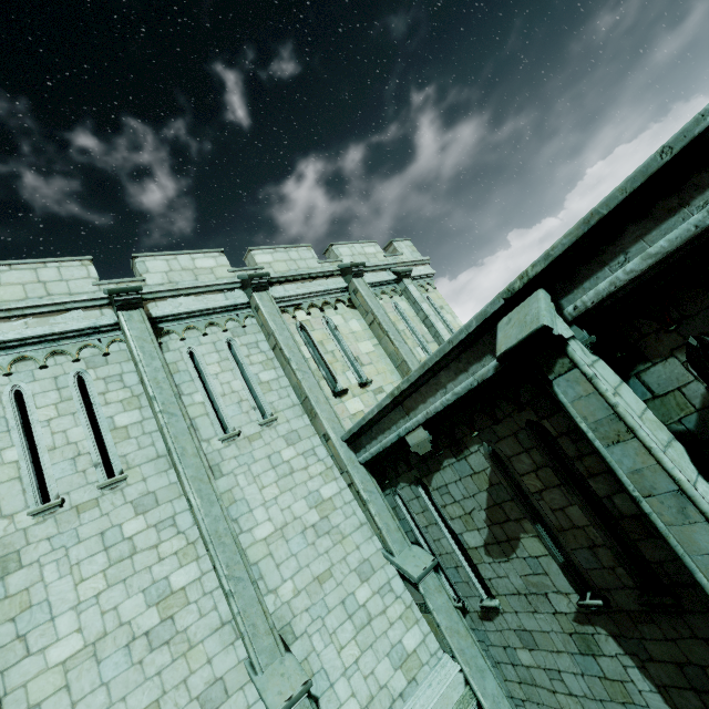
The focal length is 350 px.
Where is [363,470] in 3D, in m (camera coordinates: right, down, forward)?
(0.22, 2.74, 8.38)

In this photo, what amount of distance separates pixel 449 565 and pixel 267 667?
376cm

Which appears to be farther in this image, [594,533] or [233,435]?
[233,435]

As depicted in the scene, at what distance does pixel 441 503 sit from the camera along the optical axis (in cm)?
702

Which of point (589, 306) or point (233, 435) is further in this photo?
point (233, 435)

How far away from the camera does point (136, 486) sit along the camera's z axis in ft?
22.1

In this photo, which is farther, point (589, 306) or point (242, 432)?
point (242, 432)

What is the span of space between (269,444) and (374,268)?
25.8ft

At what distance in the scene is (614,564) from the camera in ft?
15.7

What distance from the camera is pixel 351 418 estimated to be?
381 inches

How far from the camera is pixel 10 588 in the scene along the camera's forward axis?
534 centimetres

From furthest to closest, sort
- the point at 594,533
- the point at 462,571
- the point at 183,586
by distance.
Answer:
1. the point at 462,571
2. the point at 183,586
3. the point at 594,533

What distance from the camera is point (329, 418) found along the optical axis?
874 cm

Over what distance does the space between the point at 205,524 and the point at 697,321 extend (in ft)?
24.9

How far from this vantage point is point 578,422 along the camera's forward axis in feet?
13.8

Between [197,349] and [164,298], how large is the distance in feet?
5.15

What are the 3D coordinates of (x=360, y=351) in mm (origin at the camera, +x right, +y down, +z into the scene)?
(193, -88, 11203)

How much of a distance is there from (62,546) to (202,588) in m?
2.37

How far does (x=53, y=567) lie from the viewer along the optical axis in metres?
5.66

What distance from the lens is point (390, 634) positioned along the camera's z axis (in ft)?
22.8

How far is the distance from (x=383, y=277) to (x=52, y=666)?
12.4 metres

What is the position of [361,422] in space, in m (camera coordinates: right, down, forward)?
(0.16, 1.49, 7.76)

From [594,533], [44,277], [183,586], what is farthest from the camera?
[44,277]
